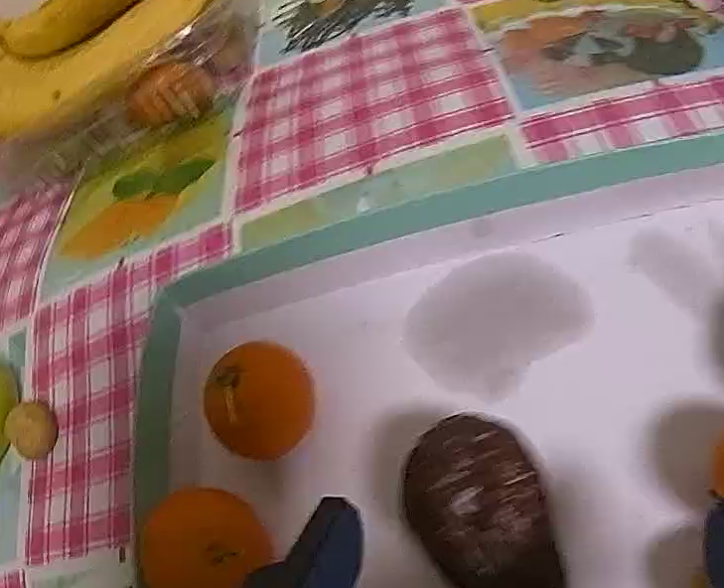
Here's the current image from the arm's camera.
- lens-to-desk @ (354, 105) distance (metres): 0.267
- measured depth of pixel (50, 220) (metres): 0.318
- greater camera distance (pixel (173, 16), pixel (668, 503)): pixel (173, 16)
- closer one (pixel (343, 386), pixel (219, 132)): pixel (343, 386)
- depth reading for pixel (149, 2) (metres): 0.286
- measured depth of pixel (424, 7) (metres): 0.314
